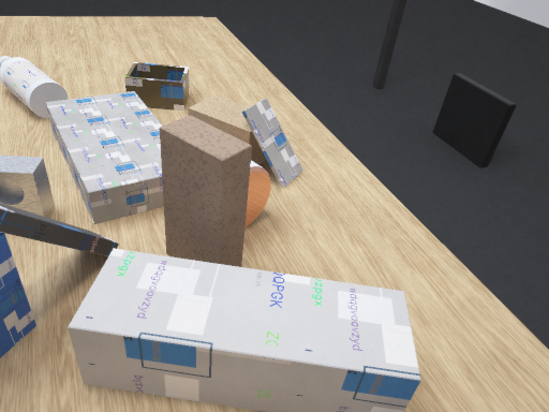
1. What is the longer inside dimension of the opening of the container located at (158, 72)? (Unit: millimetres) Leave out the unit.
84
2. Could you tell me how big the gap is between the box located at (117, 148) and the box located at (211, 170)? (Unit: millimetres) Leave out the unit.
67
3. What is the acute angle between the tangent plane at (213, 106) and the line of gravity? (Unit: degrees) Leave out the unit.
90
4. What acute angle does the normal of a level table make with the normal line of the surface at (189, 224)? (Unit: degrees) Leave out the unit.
90
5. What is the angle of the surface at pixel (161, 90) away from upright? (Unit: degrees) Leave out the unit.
0
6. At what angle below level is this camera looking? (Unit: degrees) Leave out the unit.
37
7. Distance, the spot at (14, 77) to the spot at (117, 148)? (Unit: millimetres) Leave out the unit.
274
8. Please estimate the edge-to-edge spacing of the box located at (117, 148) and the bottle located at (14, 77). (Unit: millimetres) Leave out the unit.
38
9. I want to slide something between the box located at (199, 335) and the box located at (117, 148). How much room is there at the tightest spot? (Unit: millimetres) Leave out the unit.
127
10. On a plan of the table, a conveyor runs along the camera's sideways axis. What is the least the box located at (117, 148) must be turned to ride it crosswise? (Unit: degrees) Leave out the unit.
37
